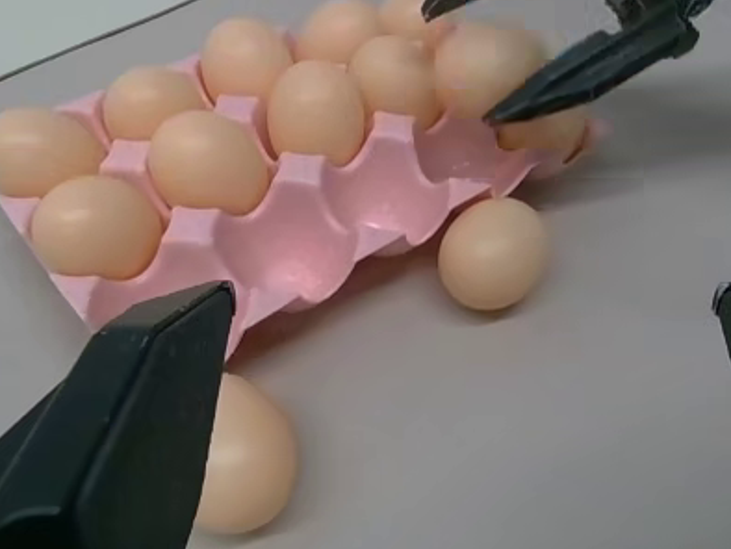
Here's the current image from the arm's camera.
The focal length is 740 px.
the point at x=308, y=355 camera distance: 10.1 in
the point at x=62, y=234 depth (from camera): 9.4 in
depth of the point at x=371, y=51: 11.9 in
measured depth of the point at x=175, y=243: 9.7 in
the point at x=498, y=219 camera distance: 10.2 in
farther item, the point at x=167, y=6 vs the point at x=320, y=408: The point at x=167, y=6
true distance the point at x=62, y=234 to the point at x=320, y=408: 3.9 in
